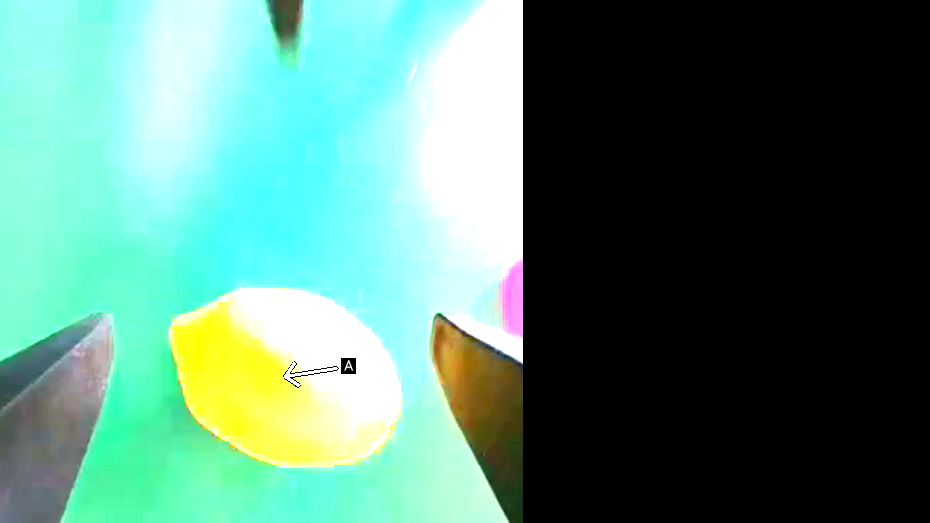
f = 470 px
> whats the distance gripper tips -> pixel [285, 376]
12 mm.
